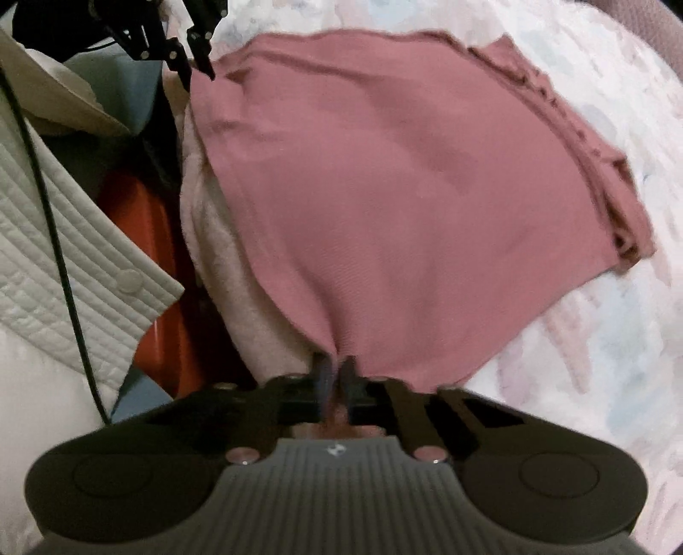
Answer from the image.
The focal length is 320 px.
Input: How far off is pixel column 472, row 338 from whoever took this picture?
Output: ~18.7 centimetres.
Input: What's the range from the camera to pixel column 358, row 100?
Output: ~24.0 centimetres.
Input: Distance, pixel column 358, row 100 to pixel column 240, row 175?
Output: ~12.5 centimetres.
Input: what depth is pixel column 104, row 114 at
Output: ~19.6 centimetres.
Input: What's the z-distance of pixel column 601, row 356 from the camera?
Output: ~20.6 centimetres.
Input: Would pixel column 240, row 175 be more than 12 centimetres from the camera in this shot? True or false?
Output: True.
